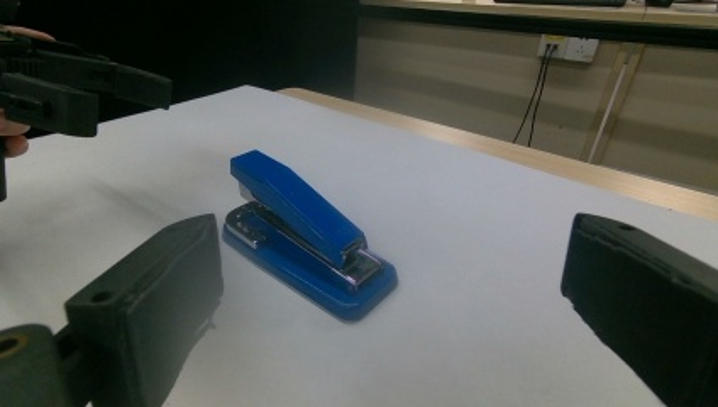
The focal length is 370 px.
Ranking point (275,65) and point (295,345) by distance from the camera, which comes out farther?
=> point (275,65)
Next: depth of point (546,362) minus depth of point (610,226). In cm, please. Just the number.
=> 11.6
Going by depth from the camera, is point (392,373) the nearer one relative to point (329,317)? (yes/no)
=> yes
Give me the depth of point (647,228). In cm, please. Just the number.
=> 28.6
